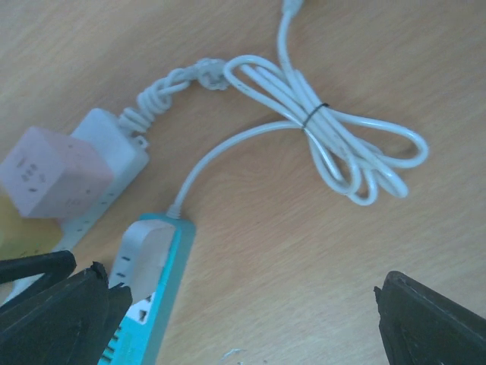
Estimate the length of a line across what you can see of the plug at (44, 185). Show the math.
Real size: about 8.5 cm
Endpoints: (21, 215), (81, 141)
Size in the image = sqrt((81 - 21)^2 + (215 - 141)^2) = 95 px
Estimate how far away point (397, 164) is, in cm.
23.5
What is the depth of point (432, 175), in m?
0.242
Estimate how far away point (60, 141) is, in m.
0.265
